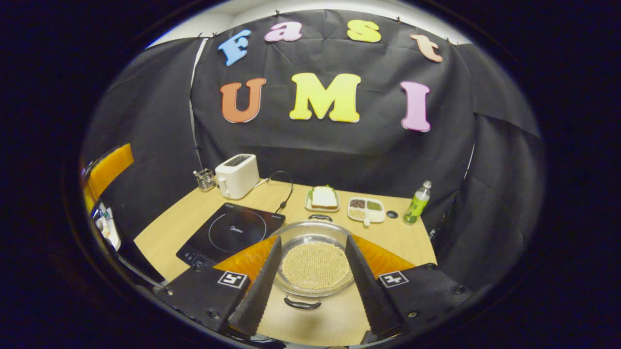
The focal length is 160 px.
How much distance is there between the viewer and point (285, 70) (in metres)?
0.66

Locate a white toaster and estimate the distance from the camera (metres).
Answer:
(236,175), 0.613 metres

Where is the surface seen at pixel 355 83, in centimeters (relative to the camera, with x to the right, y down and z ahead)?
(22.5, -55.0, 64.0)

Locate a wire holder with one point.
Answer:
[205, 179]

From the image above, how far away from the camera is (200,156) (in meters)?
0.89

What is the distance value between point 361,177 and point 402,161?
10.26 inches

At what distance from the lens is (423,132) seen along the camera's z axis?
642 mm

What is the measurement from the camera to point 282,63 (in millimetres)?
641

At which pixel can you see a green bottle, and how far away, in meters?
(417,202), 0.478 meters

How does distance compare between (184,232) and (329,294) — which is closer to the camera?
(329,294)

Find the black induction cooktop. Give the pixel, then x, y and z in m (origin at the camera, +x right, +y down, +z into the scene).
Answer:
(233, 232), at (-0.245, 0.193, 0.414)

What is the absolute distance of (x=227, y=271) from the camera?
0.07 meters

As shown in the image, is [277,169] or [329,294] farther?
[277,169]

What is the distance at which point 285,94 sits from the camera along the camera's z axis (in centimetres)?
71.5

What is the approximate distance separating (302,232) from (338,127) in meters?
0.59

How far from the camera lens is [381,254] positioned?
9.8cm

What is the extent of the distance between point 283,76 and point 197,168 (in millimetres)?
845

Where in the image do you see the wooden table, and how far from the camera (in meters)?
(398, 240), 0.464 meters

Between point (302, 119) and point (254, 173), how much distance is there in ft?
1.35

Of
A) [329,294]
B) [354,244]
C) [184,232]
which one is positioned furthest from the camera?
[184,232]

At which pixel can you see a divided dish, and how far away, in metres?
(367, 208), 0.629 metres

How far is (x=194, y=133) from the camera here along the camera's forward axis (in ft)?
2.63

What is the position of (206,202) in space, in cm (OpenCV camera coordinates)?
(-48.6, 12.6, 59.8)
